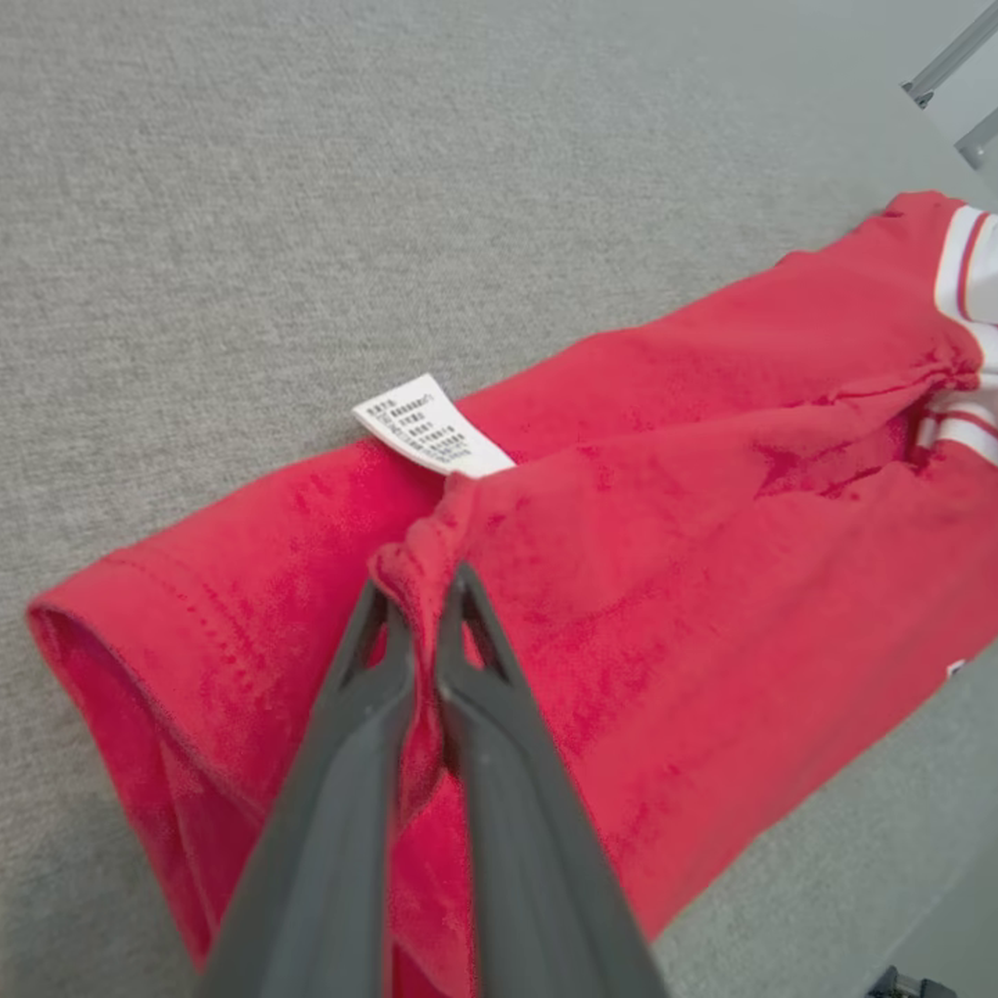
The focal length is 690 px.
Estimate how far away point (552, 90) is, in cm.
25.6
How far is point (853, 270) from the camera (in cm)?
25.9
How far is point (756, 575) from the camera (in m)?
0.18
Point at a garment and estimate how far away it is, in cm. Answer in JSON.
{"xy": [707, 458], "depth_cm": 17.8}
